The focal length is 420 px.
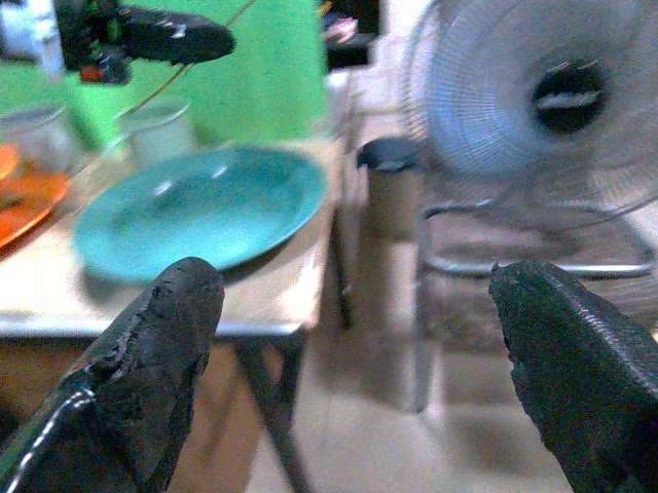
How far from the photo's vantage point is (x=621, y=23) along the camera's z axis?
499 millimetres

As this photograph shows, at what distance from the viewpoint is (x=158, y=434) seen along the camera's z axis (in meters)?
0.067

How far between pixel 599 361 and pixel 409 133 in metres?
0.642

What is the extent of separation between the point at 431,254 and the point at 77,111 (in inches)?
22.73

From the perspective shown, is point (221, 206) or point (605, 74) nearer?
point (221, 206)

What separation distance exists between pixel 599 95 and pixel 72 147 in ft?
2.221

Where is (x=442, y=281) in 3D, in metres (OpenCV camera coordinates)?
(0.189, 0.063, 0.696)

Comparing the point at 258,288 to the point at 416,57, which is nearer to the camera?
the point at 258,288

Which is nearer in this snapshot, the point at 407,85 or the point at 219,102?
the point at 219,102

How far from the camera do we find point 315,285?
12.59 inches

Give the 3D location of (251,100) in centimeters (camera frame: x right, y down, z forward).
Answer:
(-9.6, -17.8, 51.5)

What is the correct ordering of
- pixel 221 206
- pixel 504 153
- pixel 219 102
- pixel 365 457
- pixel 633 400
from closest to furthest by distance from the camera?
pixel 633 400
pixel 221 206
pixel 219 102
pixel 504 153
pixel 365 457

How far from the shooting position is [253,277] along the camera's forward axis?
317 millimetres

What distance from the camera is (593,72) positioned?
52.0cm

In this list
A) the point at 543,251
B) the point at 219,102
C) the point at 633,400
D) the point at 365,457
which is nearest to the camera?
the point at 633,400

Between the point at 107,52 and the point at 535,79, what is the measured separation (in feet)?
1.637

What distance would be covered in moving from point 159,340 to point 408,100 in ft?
2.098

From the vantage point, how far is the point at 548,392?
77 millimetres

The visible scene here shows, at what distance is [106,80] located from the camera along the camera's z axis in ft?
0.911

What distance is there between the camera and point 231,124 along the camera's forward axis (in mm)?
537

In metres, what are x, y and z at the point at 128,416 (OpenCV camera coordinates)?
(-0.029, 0.025, 0.061)

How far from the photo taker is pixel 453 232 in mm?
796

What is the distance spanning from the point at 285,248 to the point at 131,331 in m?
0.278
